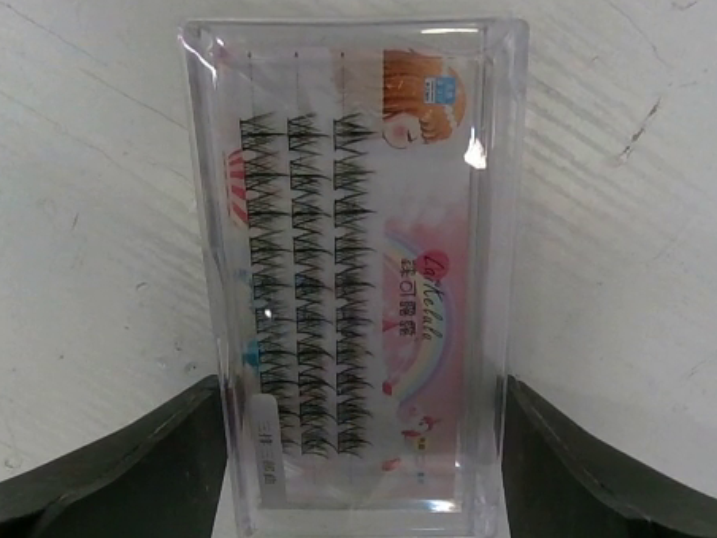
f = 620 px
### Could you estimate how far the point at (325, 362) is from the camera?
Roughly 14.5 centimetres.

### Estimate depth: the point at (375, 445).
That's 15.2 centimetres.

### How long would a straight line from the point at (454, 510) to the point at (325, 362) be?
Just about 5.4 centimetres.

